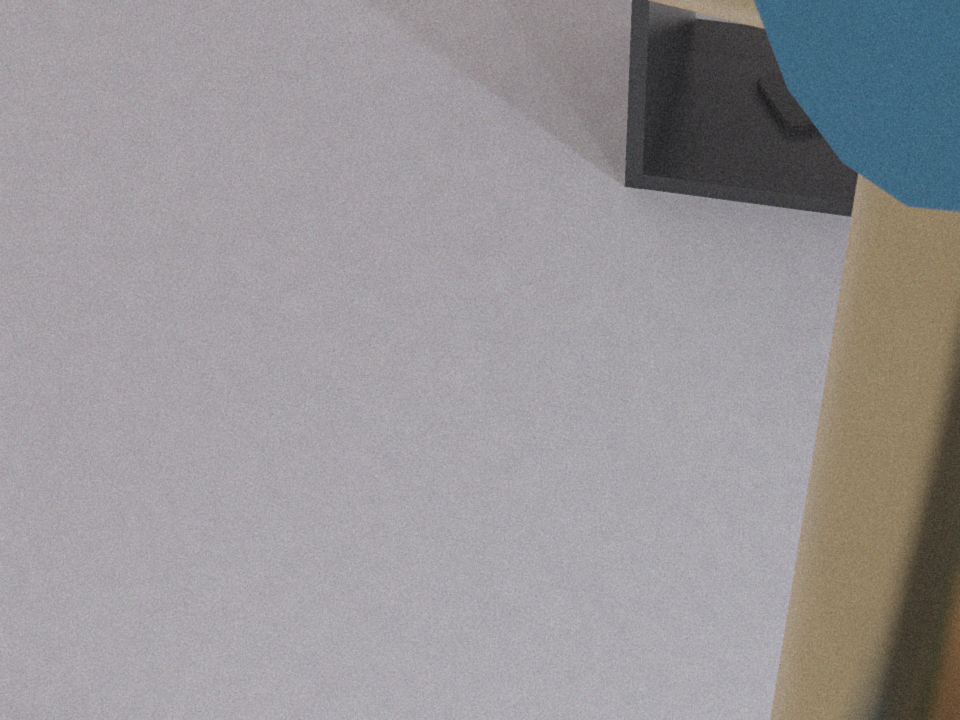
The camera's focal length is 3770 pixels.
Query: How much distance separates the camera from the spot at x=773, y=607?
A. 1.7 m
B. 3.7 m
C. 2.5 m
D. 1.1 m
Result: C. 2.5 m
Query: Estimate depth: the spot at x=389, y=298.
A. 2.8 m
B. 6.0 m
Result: A. 2.8 m
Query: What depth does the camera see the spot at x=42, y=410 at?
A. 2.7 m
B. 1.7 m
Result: A. 2.7 m
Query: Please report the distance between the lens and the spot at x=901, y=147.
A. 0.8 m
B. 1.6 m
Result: A. 0.8 m
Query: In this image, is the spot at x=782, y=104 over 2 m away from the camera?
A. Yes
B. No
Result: A. Yes
